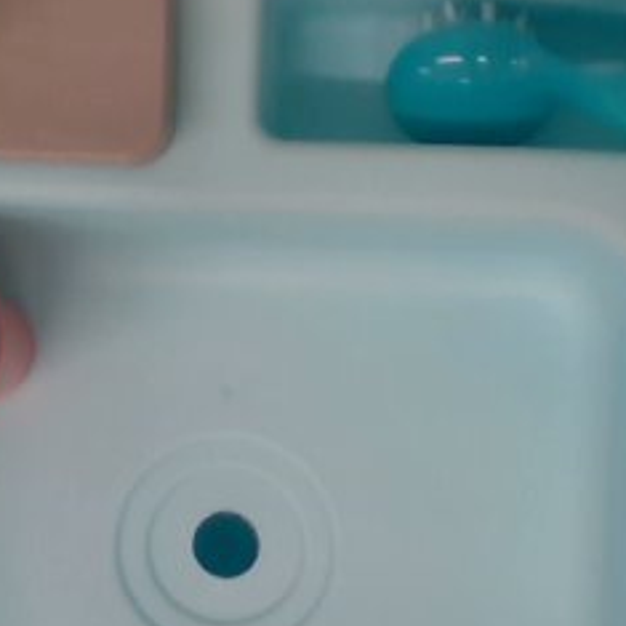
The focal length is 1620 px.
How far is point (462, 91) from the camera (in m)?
0.379
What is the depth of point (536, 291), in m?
0.431
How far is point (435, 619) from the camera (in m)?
0.435
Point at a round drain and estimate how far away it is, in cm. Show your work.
Location: (225, 523)
Opposite edges: (118, 543), (331, 543)
Span in the image = 331 - 118 = 213 px
Real span ≈ 5.8 cm
Depth = focal length × real span / span in the image = 1620 × 5.8 / 213 = 44.1 cm
